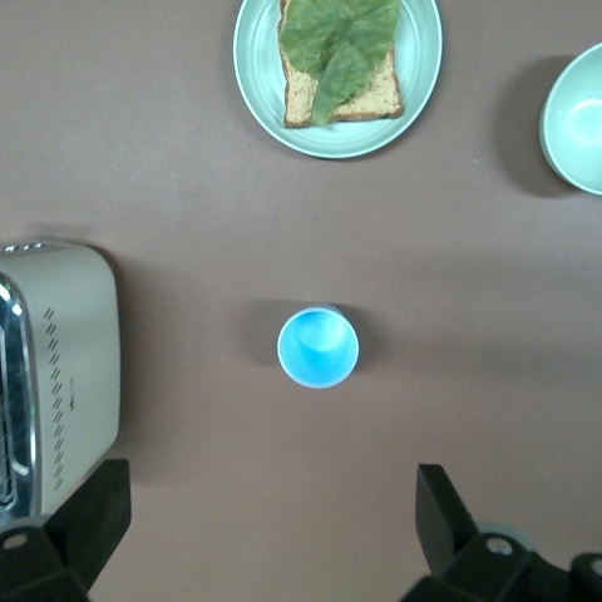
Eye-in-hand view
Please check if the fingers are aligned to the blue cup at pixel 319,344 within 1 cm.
no

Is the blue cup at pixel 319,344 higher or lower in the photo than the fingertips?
higher

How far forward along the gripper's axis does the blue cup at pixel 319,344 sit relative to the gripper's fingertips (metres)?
0.368 m

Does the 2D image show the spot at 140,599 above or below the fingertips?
below

